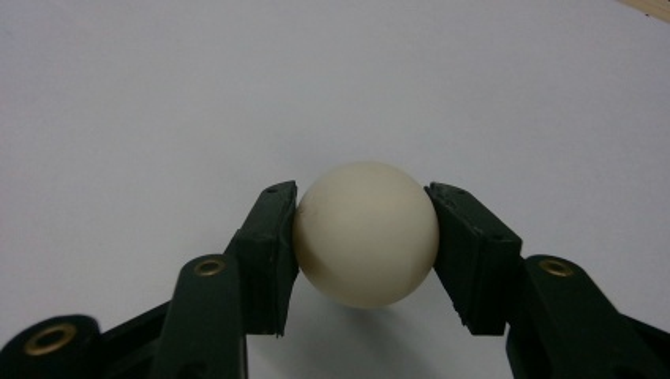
The width across the white ball works out to 36 mm.
